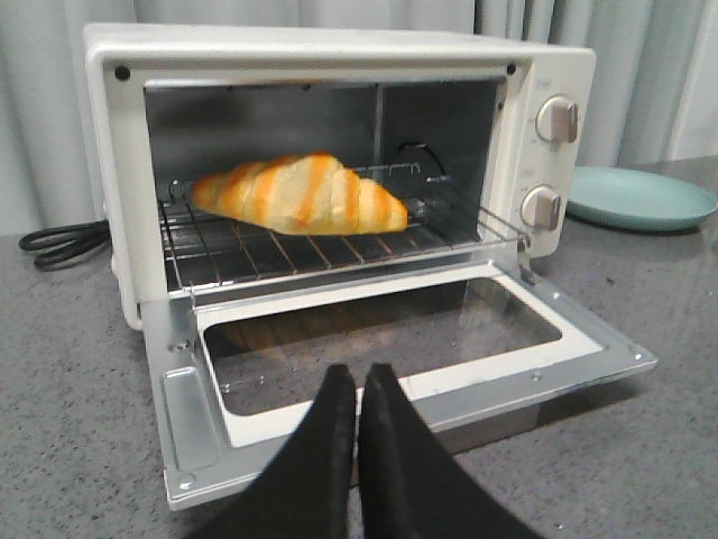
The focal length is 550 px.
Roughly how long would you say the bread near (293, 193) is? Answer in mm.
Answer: 147
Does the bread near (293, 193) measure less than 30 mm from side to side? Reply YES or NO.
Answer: NO
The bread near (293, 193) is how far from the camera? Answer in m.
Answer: 0.358
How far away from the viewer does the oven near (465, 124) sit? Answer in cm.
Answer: 47.2
